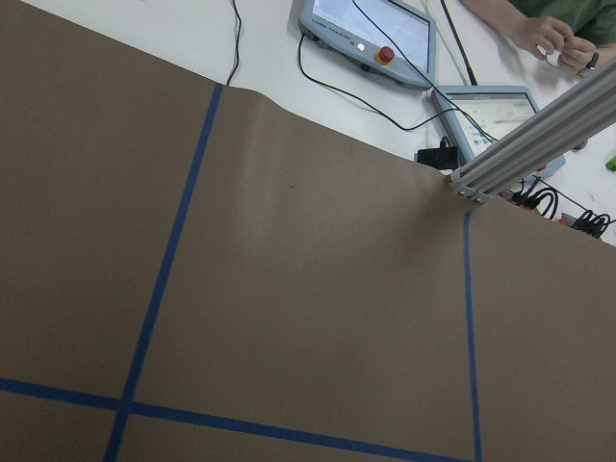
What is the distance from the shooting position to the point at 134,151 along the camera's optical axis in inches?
19.56

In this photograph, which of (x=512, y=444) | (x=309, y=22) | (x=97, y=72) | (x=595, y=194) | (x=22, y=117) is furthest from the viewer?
(x=595, y=194)

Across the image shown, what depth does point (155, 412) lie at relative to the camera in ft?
1.34

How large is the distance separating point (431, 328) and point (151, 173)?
38.7 centimetres

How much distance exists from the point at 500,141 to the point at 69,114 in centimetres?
53.0

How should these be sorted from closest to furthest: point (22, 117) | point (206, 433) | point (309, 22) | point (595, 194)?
1. point (206, 433)
2. point (22, 117)
3. point (309, 22)
4. point (595, 194)

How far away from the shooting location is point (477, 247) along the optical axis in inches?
26.05

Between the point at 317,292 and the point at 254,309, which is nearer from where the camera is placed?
the point at 254,309

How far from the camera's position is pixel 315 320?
50.8 centimetres

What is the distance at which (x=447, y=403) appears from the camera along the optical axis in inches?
21.14

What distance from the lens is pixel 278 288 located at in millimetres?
505

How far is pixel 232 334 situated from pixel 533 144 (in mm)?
436

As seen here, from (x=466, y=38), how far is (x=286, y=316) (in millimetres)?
902

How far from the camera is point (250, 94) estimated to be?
0.59 metres

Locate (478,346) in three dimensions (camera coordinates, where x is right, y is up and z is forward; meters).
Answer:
(0.225, -0.150, 0.591)

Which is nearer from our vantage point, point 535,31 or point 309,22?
point 309,22

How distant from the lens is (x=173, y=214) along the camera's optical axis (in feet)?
1.60

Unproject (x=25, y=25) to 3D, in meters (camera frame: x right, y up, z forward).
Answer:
(-0.319, 0.235, 0.501)

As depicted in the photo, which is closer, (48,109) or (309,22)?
(48,109)

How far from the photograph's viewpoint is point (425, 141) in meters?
0.86

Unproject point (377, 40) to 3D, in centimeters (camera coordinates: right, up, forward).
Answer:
(13.6, 37.7, 87.6)

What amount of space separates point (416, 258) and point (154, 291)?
13.34 inches

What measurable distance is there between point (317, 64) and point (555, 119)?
0.44 meters
